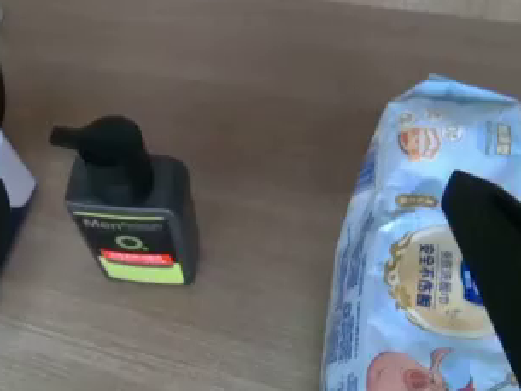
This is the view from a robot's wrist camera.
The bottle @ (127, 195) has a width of 6.6 cm.
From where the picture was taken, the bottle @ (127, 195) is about 29.9 cm away.
